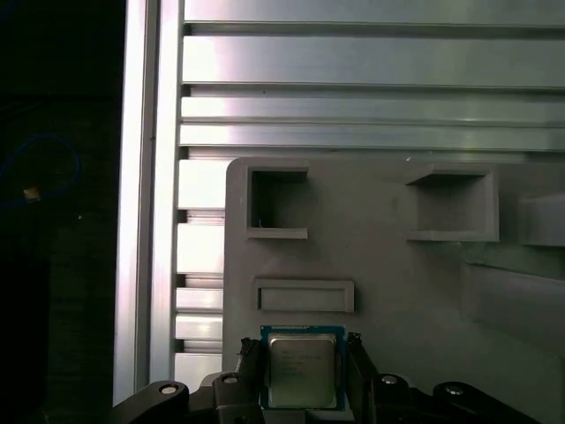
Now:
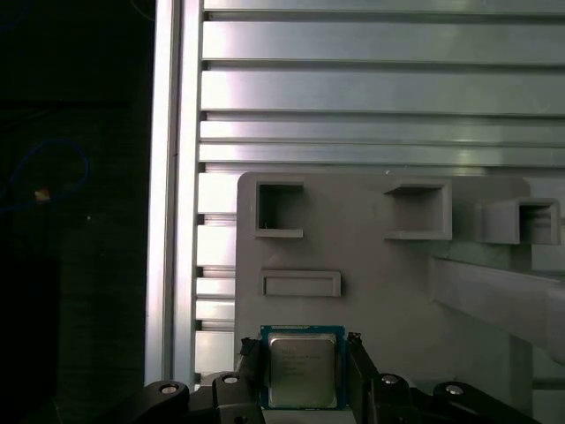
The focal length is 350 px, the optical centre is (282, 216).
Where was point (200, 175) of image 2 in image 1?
[181, 162]
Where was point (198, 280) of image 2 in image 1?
[178, 290]
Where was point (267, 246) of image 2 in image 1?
[262, 250]
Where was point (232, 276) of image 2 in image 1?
[220, 286]
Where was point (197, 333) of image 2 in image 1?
[177, 355]
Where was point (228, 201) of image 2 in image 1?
[215, 194]
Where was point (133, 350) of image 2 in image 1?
hidden
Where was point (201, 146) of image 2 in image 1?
[183, 127]
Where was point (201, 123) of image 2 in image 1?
[183, 99]
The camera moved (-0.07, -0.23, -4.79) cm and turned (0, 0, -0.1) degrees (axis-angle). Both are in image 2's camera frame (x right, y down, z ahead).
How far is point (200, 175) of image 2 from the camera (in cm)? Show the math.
Match in image 1: (181, 162)
Lens distortion: small
Without the rotation = (181, 162) rotated by (0, 0, 0.1) degrees = (181, 162)
Shift in x = 181 - 200 = -19 px
Pixels from centre = 181 - 282 = -101 px
Depth = (focal length * move right - pixels from centre * move ahead) / shift = (350 * (-0.07) - (-101) * (-4.79)) / (-19) = (-24.5 - 483.79) / (-19) = -508.29 / (-19) = 26.8 cm
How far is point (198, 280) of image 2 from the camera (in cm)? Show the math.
Match in image 1: (178, 290)
Lens distortion: small
Without the rotation = (178, 290) rotated by (0, 0, 0.1) degrees = (178, 290)
Shift in x = 178 - 198 = -20 px
Pixels from centre = 178 - 282 = -104 px
Depth = (focal length * move right - pixels from centre * move ahead) / shift = (350 * (-0.07) - (-104) * (-4.79)) / (-20) = (-24.5 - 498.16) / (-20) = -522.66 / (-20) = 26.1 cm
